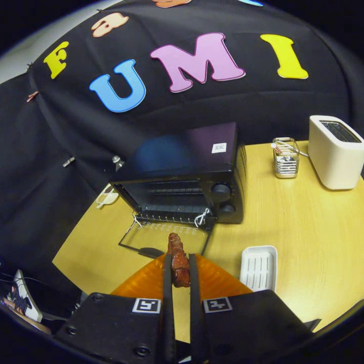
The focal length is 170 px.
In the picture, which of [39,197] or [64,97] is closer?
[64,97]

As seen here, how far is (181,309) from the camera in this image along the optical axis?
257 mm

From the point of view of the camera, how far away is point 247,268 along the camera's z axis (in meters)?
0.27

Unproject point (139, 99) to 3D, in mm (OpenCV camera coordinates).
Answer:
(-212, -484, 717)

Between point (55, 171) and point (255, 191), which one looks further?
point (55, 171)

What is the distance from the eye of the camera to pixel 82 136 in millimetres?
945

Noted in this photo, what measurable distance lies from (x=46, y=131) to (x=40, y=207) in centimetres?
65.7

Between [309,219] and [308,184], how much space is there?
0.14 meters

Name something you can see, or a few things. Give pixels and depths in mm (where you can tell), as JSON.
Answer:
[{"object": "black toaster oven", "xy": [184, 174], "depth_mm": 318}, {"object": "wooden table", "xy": [320, 227]}]

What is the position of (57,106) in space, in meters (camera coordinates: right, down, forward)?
(-0.878, -0.628, 0.795)

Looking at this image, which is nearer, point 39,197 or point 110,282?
point 110,282

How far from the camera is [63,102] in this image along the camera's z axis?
30.20 inches

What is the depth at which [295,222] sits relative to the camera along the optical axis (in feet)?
1.06

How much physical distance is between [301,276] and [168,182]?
18.85 inches

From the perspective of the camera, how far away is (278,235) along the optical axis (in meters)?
0.32

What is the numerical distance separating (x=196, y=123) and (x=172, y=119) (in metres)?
0.12

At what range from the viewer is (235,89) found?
1.908 feet

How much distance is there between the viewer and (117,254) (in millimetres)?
455
